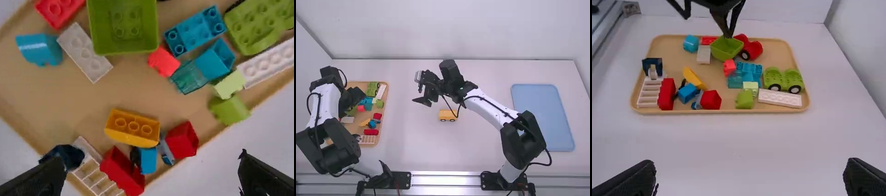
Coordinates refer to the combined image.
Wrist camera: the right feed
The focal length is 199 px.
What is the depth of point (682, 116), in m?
0.395
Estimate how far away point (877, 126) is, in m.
0.437
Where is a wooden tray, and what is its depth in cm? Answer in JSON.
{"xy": [764, 110], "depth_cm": 41.5}
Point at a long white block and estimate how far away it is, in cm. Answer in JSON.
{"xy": [779, 99], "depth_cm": 43.3}
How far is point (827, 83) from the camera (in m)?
0.511
